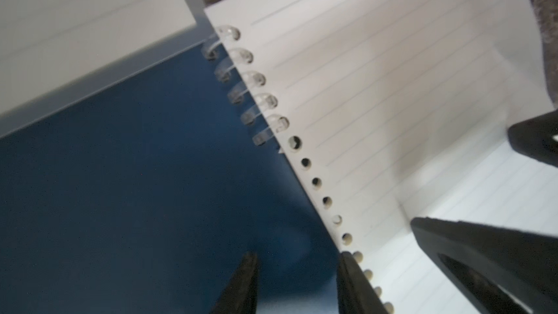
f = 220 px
### How much should the hand move up or down, in its own frame, to line up with the torn lined page at (x=391, y=38)? No need to be exact. Answer in a sentence.
In the wrist camera image, the vertical offset of the torn lined page at (x=391, y=38) from the gripper's pointing line is 8 centimetres up.

### How much more must the gripper move forward for its fingers to be level with the torn lined page at (x=391, y=38)? No need to be exact. Answer in a sentence.
Ignoring sideways offset, the torn lined page at (x=391, y=38) is ahead of the fingertips along the tool axis by 5 centimetres.

### Please say whether the blue cover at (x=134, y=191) lies to the right of the robot's hand.
no

### Quick one: in the hand's frame, is the blue cover up or down from the tool line, and how far? No need to be exact. Answer in a sentence.
Seen from the wrist camera, the blue cover sits off the gripper axis vertically, at 3 centimetres up.

### Where's the torn lined page at (x=391, y=38) relative to the claw, left or right? Answer in a sentence.
With respect to the fingers, the torn lined page at (x=391, y=38) is located on the right.

### What's the z-distance of the blue cover from the camera? No need to be exact. Answer in a sentence.
Judging by eye, the blue cover is 8 centimetres from the camera.

